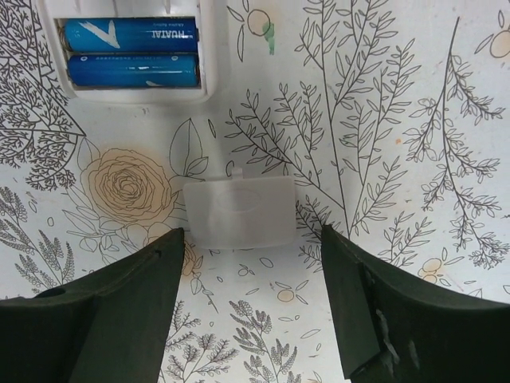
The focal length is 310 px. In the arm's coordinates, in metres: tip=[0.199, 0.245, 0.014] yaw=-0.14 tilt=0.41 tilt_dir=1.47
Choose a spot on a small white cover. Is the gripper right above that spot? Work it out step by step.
Small white cover: pixel (241, 213)
Spot straight below the gripper: (252, 232)
Gap right in the image ≈ -0.005 m
Gap up in the image ≈ 0.010 m
Image right, in the arm's axes = (cos(yaw), sin(yaw)) = (cos(-0.14), sin(-0.14)) = (0.990, -0.140)
Image up, in the arm's axes = (-sin(yaw), cos(yaw)) = (0.140, 0.990)
Move = gap right * image right + gap up * image up = -0.005 * (0.990, -0.140) + 0.010 * (0.140, 0.990) = (-0.004, 0.011) m
Goal = tip + move = (0.199, 0.245) + (-0.004, 0.011) = (0.195, 0.256) m
Length of the move = sqrt((-0.004)^2 + 0.011^2) = 0.012 m
Lined up (within 0.02 m)? 0.012 < 0.02, so yes
